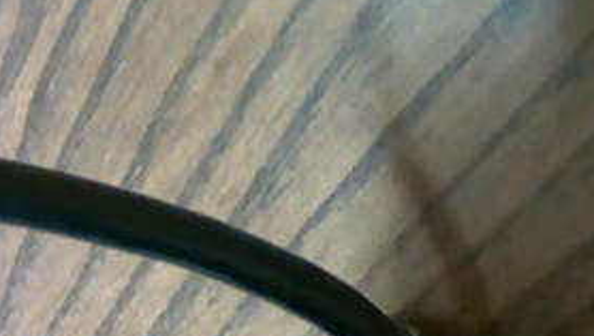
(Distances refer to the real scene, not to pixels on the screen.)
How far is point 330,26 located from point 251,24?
0.040 feet

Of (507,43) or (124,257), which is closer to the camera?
(507,43)

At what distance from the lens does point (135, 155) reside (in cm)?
11.6

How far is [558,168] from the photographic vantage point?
0.078 m

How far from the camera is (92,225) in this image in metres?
0.068

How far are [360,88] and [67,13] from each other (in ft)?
0.166

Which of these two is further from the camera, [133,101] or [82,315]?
[82,315]

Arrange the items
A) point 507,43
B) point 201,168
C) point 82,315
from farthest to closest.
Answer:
point 82,315 > point 201,168 > point 507,43

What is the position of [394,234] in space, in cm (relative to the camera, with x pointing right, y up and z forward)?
(1.4, -0.9, 9.5)

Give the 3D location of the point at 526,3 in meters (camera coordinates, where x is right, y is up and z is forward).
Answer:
(0.026, 0.018, 0.073)

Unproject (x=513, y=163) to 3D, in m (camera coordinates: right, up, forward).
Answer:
(0.026, 0.000, 0.081)

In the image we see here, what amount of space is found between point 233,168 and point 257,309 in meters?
0.024

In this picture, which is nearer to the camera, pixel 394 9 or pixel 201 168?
pixel 394 9

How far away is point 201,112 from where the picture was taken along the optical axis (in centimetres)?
10.5

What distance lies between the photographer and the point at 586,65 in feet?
0.237

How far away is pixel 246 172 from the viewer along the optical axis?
10.5 cm

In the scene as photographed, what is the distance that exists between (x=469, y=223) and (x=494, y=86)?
0.019 m

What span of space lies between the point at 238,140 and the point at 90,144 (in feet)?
0.099

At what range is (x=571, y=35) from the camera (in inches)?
2.83

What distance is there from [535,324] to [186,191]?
56 mm

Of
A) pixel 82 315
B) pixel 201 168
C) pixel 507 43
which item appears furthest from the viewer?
pixel 82 315

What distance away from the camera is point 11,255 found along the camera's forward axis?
0.144 metres

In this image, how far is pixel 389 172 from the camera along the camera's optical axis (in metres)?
0.091
